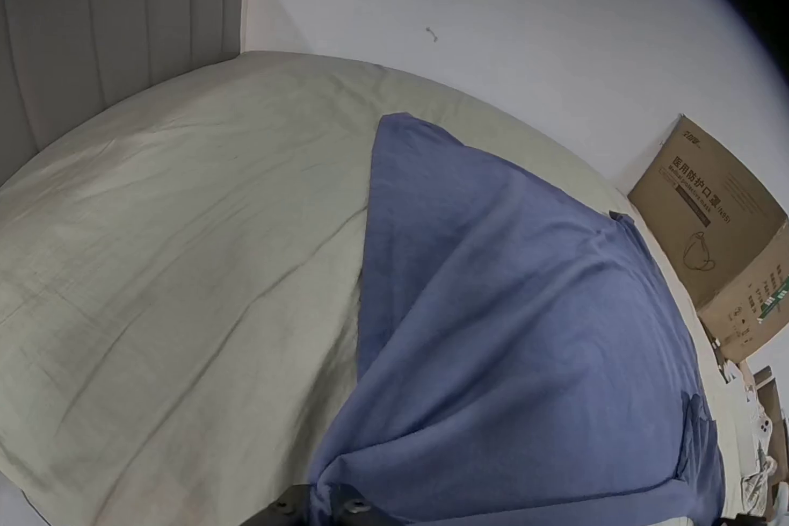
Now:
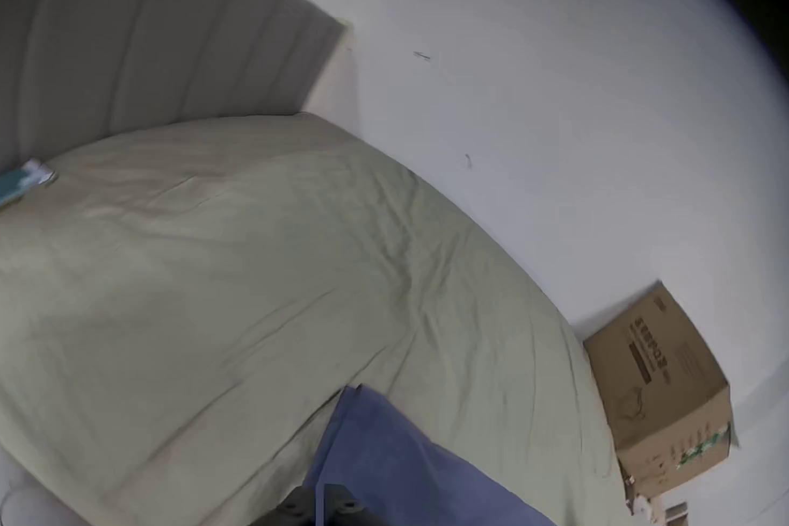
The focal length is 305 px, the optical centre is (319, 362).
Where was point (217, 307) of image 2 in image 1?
[133, 236]
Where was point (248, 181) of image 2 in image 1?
[174, 120]
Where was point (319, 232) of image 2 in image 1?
[260, 130]
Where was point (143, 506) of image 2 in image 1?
[61, 475]
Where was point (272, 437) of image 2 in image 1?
[200, 354]
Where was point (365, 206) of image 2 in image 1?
[320, 97]
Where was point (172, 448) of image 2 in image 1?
[83, 401]
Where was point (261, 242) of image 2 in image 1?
[187, 160]
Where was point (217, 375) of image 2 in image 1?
[130, 303]
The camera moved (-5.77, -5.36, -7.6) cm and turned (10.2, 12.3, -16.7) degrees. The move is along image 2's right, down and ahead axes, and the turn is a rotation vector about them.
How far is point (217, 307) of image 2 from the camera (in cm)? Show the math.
Same point in image 1: (133, 236)
Lens distortion: too large to triangulate
Depth ≈ 24.5 cm
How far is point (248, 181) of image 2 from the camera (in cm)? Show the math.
Same point in image 1: (174, 120)
Lens distortion: too large to triangulate
Depth ≈ 37.7 cm
